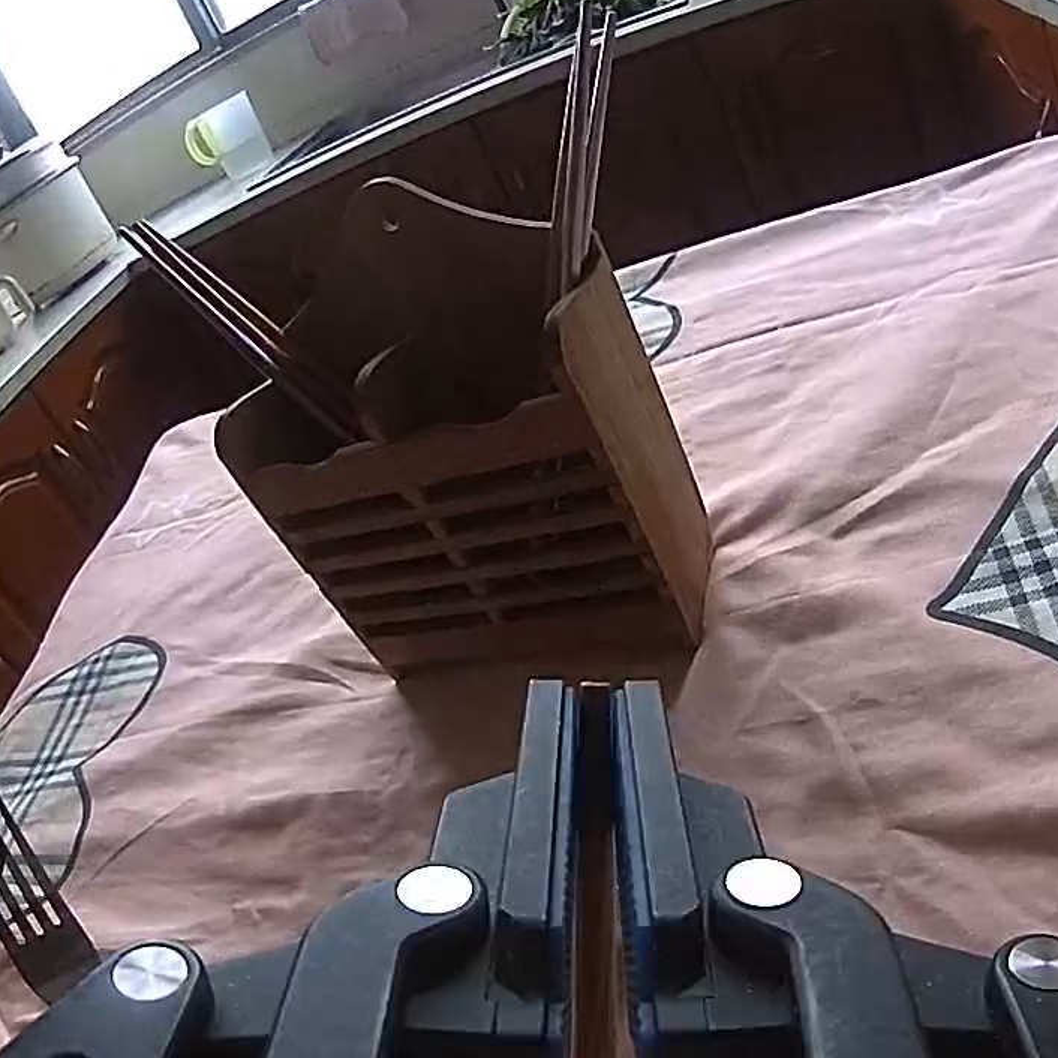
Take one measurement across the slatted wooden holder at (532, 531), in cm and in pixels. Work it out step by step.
Physical size ~ 15.3 cm
Edges: (317, 582), (678, 436)
Size in the image = sqrt((678 - 317)**2 + (582 - 436)**2) = 389 px
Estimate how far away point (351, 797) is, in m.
0.334
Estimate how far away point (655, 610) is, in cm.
32.9
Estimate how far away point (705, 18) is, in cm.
118.9
